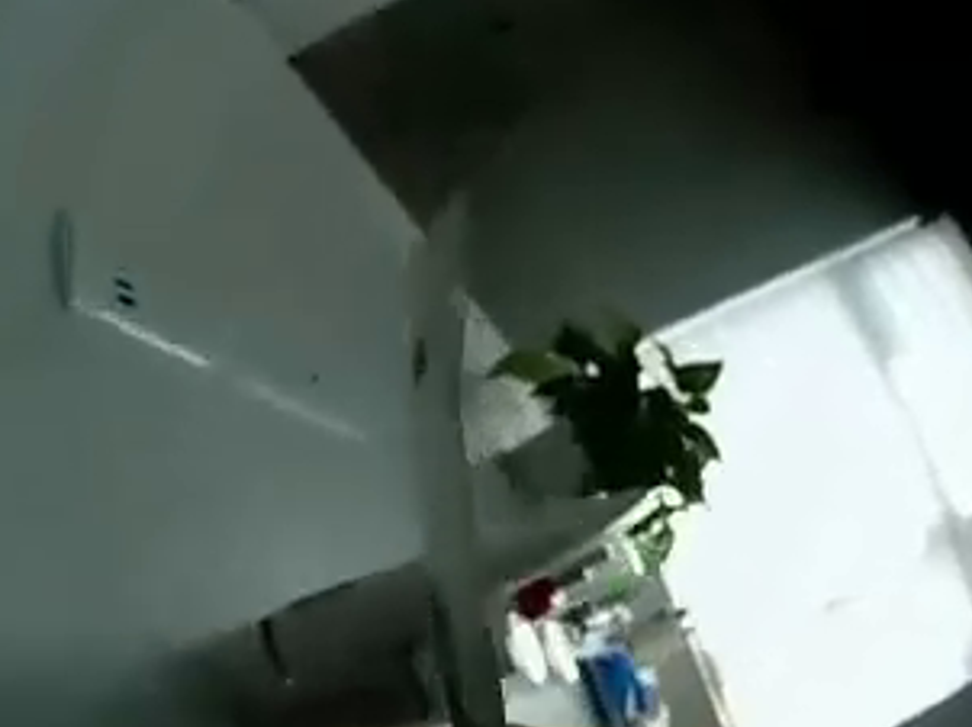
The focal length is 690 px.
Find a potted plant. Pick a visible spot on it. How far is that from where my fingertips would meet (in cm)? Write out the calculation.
Where the fingertips would meet: pixel (479, 683), depth ~ 12.4 cm
Potted plant: pixel (632, 406), depth ~ 105.1 cm
Forward = object depth - fingertip depth = 105.1 - 12.4 = 92.7 cm
Right of the fingertips ~ 22.0 cm
Down from the fingertips ~ -7.1 cm
Total distance = sqrt(forward**2 + right**2 + down**2) = sqrt(92.7**2 + 22.0**2 + (-7.1)**2) = 95.5 cm
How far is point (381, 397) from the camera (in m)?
0.618
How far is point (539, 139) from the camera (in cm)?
280.2
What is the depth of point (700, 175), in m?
2.624
